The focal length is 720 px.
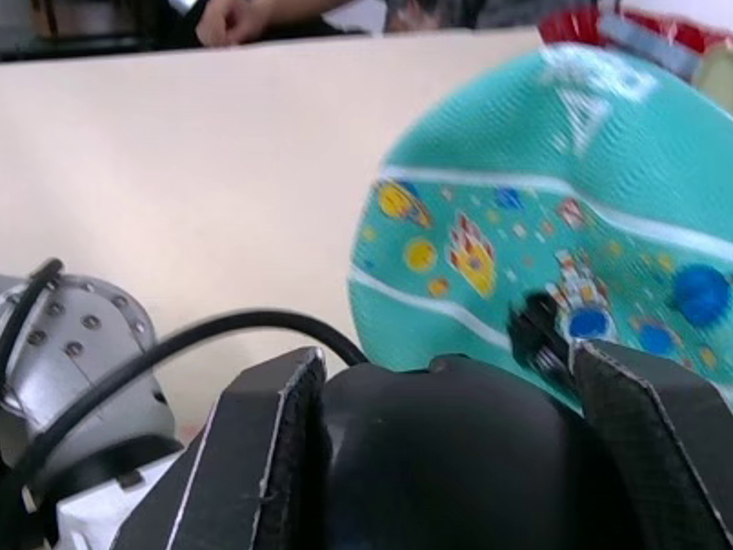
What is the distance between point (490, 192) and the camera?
0.286 m

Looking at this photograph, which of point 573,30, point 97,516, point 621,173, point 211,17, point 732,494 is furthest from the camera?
point 211,17

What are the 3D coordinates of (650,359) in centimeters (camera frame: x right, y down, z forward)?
(3.3, 1.0, 8.1)

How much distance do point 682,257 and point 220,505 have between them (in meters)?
0.202

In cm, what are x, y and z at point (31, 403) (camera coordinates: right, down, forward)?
(-10.5, 4.0, 22.1)

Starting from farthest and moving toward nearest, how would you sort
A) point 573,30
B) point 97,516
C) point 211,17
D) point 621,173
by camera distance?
point 211,17, point 573,30, point 621,173, point 97,516

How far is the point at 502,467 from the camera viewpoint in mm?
72

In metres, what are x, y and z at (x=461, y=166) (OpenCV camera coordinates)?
(0.038, -0.043, 0.289)

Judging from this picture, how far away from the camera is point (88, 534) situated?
191mm

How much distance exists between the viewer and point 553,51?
266 millimetres

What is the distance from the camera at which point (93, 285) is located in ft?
0.832

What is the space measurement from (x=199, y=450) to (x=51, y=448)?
0.155 metres

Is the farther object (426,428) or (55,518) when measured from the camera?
(55,518)

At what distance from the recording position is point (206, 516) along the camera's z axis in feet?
0.200

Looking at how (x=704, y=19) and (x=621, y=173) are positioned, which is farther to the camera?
(x=704, y=19)

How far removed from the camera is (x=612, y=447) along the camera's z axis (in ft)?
0.261

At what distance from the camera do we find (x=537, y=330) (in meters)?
0.248

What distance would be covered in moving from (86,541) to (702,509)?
7.02 inches

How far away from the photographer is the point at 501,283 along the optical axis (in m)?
0.276

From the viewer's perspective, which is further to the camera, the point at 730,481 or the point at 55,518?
the point at 55,518

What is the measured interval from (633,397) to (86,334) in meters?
0.205

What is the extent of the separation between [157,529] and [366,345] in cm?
22.7
